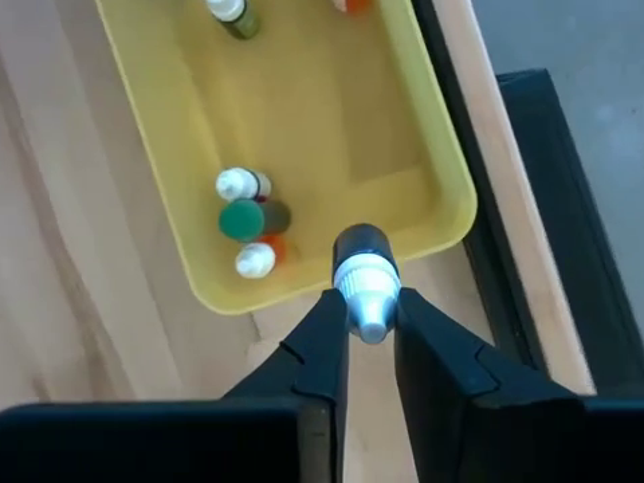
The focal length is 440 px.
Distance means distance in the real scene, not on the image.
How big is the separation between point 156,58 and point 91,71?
0.064 meters

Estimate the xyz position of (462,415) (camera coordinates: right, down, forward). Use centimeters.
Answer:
(2.1, 2.6, 6.4)

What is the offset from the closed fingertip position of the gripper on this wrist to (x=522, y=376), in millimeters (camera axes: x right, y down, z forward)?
(16, 2, -44)

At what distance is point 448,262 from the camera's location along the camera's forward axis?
24.1cm

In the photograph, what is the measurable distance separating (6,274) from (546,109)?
0.588 m

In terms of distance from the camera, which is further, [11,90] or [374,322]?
[11,90]

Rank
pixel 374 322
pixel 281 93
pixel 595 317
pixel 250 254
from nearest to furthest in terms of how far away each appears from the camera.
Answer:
pixel 374 322 → pixel 250 254 → pixel 281 93 → pixel 595 317

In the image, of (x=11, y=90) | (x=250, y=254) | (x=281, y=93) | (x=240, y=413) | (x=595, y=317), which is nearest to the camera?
(x=240, y=413)

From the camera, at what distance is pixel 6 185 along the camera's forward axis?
27.8 cm

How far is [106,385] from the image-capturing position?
27.6 cm

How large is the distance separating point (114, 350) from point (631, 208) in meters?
1.115

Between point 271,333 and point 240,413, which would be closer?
point 240,413

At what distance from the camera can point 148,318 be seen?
26.9 centimetres

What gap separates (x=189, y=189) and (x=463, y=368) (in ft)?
0.581

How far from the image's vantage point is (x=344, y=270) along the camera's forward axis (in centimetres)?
10.9

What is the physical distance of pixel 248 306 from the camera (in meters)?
0.197

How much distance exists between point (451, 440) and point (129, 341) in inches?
9.76

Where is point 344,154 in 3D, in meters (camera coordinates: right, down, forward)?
(0.013, -0.049, 0.244)

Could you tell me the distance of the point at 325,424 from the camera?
0.155 feet

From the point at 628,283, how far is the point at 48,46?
3.827 feet

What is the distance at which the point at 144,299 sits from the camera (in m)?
0.268

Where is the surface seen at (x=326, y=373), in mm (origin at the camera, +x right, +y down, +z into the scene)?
(1, 20, 65)

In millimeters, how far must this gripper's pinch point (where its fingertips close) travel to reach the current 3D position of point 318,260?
138

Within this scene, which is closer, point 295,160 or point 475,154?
point 475,154

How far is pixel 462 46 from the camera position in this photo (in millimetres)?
226

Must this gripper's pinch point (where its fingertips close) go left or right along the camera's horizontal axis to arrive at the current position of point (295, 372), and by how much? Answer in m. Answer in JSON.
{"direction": "left", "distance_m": 0.018}

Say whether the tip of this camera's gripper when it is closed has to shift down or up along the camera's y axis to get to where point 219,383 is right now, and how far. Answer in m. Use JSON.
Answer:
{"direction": "down", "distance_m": 0.067}
